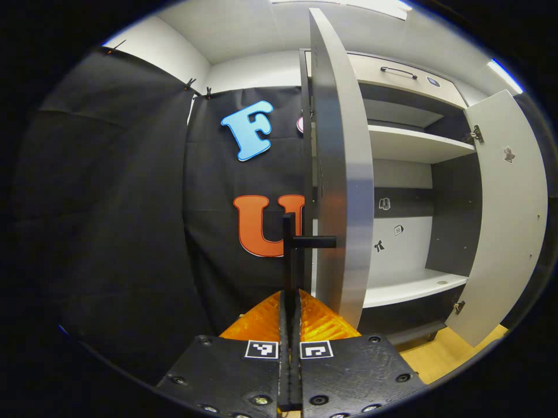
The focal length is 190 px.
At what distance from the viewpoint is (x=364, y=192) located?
10.5 centimetres

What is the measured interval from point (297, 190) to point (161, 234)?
2.060 ft

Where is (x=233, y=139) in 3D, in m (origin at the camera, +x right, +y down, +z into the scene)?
(-0.205, -0.350, 0.760)

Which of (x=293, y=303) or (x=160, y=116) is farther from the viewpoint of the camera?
(x=160, y=116)

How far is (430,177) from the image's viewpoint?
395 mm

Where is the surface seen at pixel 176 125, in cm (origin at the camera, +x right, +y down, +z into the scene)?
(-52.3, -47.8, 74.6)

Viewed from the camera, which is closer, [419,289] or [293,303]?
[293,303]

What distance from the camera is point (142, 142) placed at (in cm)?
59.2

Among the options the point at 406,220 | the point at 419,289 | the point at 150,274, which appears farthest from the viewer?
the point at 150,274

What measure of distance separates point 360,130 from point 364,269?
0.105 metres

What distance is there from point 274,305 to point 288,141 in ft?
2.448

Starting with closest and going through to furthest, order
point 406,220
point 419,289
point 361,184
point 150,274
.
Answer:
point 361,184, point 419,289, point 406,220, point 150,274

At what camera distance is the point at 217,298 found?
0.778 m

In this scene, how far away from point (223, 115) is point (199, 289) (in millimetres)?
960

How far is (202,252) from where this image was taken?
0.777 metres

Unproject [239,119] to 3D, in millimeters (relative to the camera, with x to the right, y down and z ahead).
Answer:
(-190, -464, 752)

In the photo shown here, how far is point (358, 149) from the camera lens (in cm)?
10.5

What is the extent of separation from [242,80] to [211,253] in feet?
3.438

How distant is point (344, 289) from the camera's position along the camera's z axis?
108 millimetres

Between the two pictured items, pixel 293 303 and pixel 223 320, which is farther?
pixel 223 320

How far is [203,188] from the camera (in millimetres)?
770

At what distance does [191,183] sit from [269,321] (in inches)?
32.06

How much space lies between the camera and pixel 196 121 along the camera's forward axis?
2.544ft
